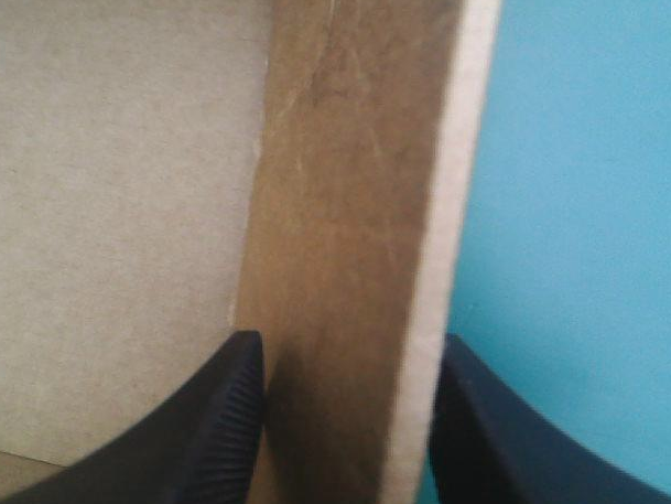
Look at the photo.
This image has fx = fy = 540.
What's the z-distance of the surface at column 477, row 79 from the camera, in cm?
The surface at column 477, row 79 sits about 6.7 centimetres away.
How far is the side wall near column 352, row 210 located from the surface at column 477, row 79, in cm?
3.1 centimetres or so.
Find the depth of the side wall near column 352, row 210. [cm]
It's about 9.0 centimetres away.
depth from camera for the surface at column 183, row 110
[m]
Estimated at 0.179 metres.
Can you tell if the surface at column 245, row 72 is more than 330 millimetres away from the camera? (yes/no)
no
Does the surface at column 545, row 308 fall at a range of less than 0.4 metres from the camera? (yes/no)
yes
